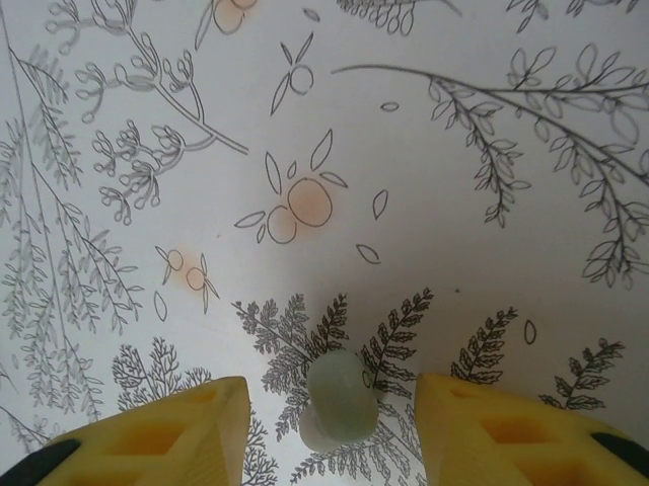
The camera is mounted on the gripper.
**Question:** how far away is the spot at pixel (x=401, y=29) from the camera in this shot
[A] 5 centimeters [B] 9 centimeters
**Answer:** [B]

**Question:** How much distance lies between the spot at pixel (x=296, y=259) and the spot at pixel (x=401, y=29), point to point?
[A] 3 centimeters [B] 1 centimeter [C] 2 centimeters [D] 6 centimeters
**Answer:** [D]

**Question:** Which object, the spot at pixel (x=19, y=17) or the spot at pixel (x=488, y=148), has more distance to the camera?
[A] the spot at pixel (x=19, y=17) [B] the spot at pixel (x=488, y=148)
**Answer:** [A]

**Question:** How far is the spot at pixel (x=296, y=259) from me, looking through this camera?
[A] 18 centimeters [B] 51 centimeters [C] 30 centimeters [D] 10 centimeters
**Answer:** [D]

**Question:** If I drew a straight line from the spot at pixel (x=19, y=17) to the spot at pixel (x=388, y=299), how long would it be?
[A] 7 centimeters [B] 68 centimeters [C] 15 centimeters [D] 32 centimeters
**Answer:** [C]

**Question:** Looking at this photo, what's the depth of the spot at pixel (x=388, y=299)?
[A] 5 centimeters [B] 10 centimeters
**Answer:** [B]

**Question:** Compute the depth of the spot at pixel (x=1, y=225) in camera coordinates.
[A] 21 centimeters [B] 15 centimeters
**Answer:** [B]

